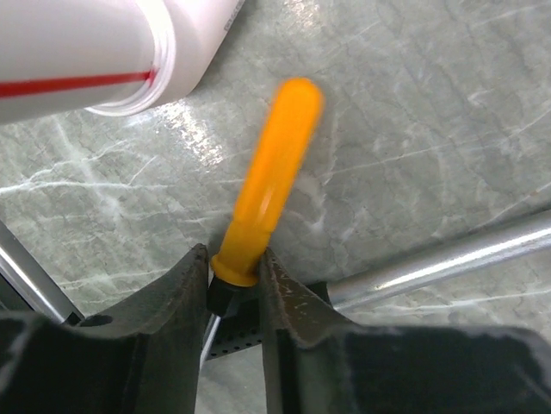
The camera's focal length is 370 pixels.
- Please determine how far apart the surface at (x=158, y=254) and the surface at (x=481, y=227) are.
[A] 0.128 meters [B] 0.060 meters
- A
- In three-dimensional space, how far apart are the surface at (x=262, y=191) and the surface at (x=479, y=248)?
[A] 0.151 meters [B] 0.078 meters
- B
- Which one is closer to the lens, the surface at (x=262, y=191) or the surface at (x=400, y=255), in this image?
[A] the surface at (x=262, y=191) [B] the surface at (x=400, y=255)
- A
